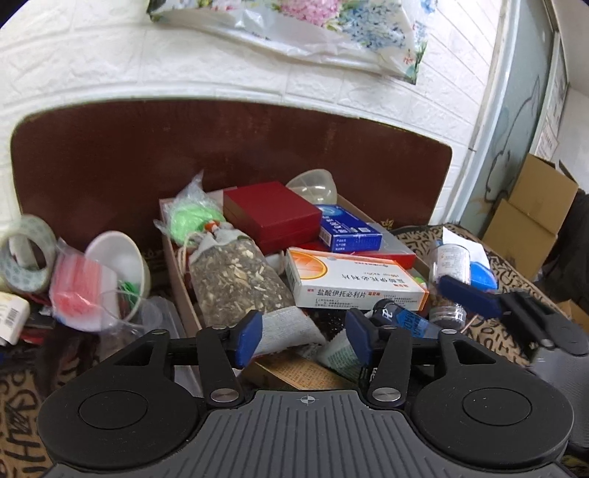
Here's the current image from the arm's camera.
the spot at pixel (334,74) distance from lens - 14.7 inches
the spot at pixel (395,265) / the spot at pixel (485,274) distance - 12.5 inches
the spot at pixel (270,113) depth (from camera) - 13.1 inches
